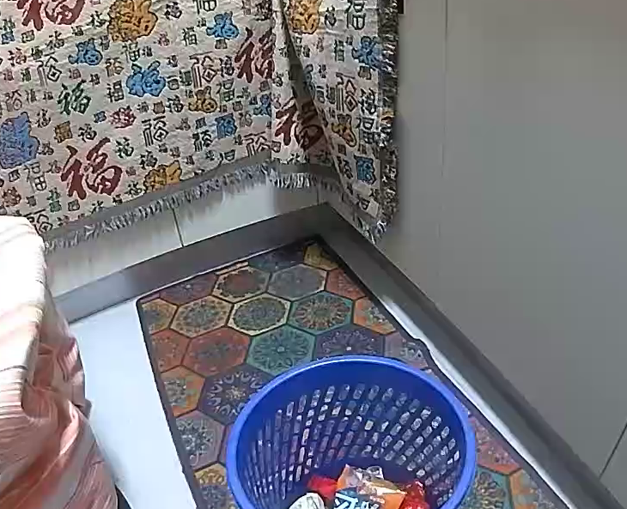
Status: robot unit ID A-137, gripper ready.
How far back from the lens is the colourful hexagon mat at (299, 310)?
106.5 centimetres
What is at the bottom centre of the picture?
A plastic basket
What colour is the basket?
The basket is blue.
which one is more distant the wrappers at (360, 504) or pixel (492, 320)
pixel (492, 320)
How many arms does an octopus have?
Eight arms
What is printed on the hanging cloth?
It is covered in Chinese characters in various colours.
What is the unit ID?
A-137
